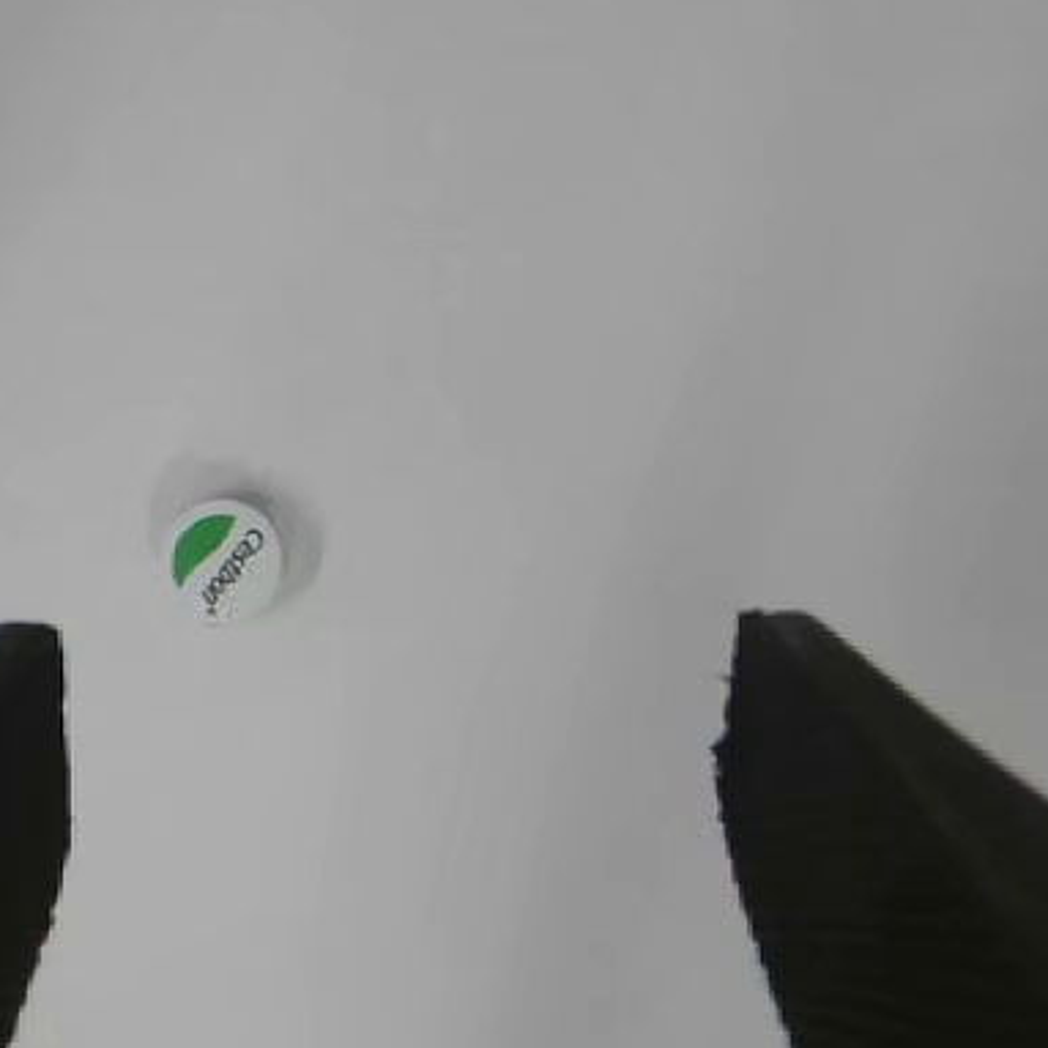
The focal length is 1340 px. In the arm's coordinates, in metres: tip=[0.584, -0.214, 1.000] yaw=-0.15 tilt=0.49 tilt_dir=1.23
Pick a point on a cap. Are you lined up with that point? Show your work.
Cap: at (225, 562)
Spot straight below the gripper: (298, 586)
Gap right in the picture ≈ -0.018 m
Gap up in the picture ≈ 0.007 m
Picture right, in the arm's axes = (cos(yaw), sin(yaw)) = (cos(-0.15), sin(-0.15)) = (0.989, -0.149)
Picture up, in the arm's axes = (-sin(yaw), cos(yaw)) = (0.149, 0.989)
Move = gap right × picture right + gap up × picture up = -0.018 × (0.989, -0.149) + 0.007 × (0.149, 0.989) = (-0.017, 0.010) m
Goal = tip + move = (0.584, -0.214) + (-0.017, 0.010) = (0.567, -0.204) m
Length of the move = √((-0.017)² + 0.010²) = 0.01972 m
Lined up (within 0.02 m)? 0.01972 < 0.02, so yes
